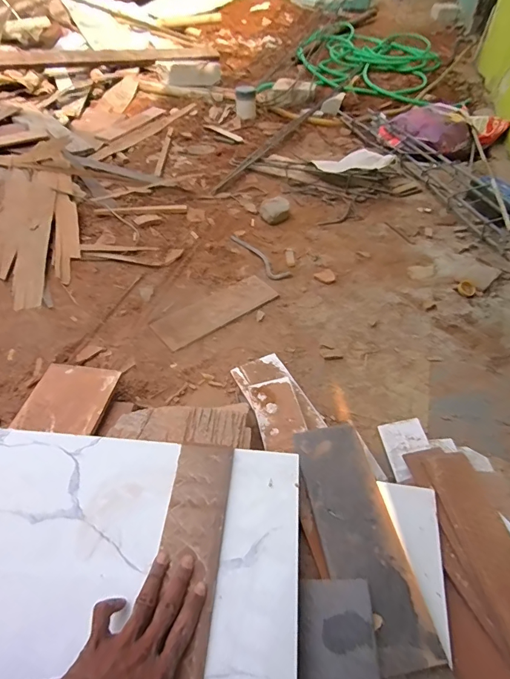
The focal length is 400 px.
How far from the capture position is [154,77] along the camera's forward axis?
80.62 inches

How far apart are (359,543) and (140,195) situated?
1155 millimetres

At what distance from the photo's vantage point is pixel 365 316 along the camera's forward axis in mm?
915

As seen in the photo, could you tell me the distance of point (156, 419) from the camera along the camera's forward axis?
598 millimetres

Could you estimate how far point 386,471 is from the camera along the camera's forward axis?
633mm

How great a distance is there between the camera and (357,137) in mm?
1725

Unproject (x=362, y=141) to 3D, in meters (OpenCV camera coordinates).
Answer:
(0.455, -0.838, 1.684)

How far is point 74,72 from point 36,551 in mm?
2194

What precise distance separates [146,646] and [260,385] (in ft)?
1.429

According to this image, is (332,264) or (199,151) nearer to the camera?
(332,264)

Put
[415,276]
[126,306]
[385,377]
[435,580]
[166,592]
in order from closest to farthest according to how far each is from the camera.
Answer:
[166,592], [435,580], [385,377], [126,306], [415,276]

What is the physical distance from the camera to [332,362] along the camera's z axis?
0.815 m

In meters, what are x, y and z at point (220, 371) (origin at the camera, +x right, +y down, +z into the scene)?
(-0.068, 0.064, 0.789)

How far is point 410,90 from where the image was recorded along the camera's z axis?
225.6 cm

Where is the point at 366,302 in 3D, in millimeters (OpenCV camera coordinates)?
(265, -89, 947)

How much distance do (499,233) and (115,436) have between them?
3.762ft

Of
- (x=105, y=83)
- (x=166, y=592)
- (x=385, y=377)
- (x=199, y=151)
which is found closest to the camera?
(x=166, y=592)

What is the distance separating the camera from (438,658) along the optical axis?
429mm

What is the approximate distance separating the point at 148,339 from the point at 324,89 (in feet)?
6.407

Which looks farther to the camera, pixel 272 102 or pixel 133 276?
pixel 272 102

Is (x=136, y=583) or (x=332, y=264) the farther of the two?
(x=332, y=264)

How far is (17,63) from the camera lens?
5.563ft

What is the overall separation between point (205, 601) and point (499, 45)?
9.226ft
